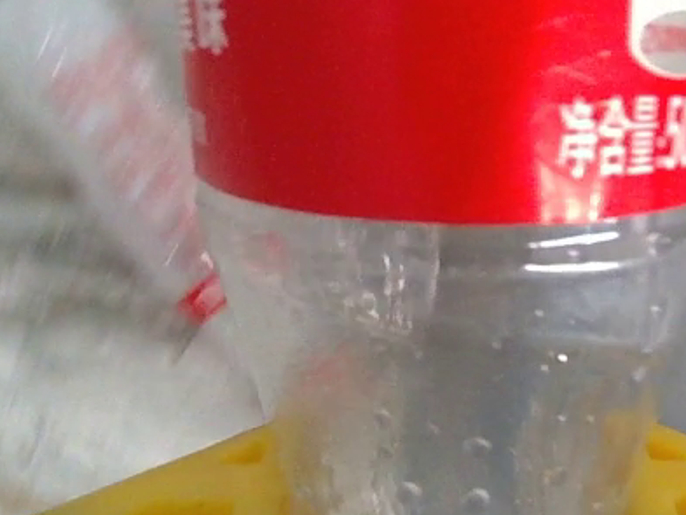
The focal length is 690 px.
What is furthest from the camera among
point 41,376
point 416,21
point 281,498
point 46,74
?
point 41,376

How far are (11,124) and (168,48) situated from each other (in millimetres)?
84

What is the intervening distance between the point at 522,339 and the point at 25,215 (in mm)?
289

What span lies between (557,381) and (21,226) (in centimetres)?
28.8

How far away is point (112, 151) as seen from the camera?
275 millimetres

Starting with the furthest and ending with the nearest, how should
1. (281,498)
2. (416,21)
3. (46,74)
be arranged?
(46,74) → (281,498) → (416,21)

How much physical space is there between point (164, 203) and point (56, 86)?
0.193 ft

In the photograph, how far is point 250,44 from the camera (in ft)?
0.194

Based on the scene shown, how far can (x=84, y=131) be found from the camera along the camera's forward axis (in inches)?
10.81

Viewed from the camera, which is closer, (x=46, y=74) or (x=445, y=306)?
(x=445, y=306)

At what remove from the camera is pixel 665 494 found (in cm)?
6.7

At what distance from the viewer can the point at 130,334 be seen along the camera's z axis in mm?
309

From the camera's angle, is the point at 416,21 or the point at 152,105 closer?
the point at 416,21

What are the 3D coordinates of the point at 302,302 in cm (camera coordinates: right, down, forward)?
(-0.4, 0.4, 6.6)

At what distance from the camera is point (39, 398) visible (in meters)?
0.290

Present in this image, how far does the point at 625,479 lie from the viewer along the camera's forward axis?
68mm

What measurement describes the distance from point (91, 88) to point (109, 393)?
0.405 feet

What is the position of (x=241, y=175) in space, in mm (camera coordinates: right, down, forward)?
(-9, -8, 65)

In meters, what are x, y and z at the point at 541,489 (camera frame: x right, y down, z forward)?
(0.018, 0.021, 0.062)

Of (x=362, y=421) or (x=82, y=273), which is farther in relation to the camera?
(x=82, y=273)

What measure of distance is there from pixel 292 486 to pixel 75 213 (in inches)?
10.64

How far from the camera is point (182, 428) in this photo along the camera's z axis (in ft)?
1.004

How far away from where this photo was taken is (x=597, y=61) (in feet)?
0.175
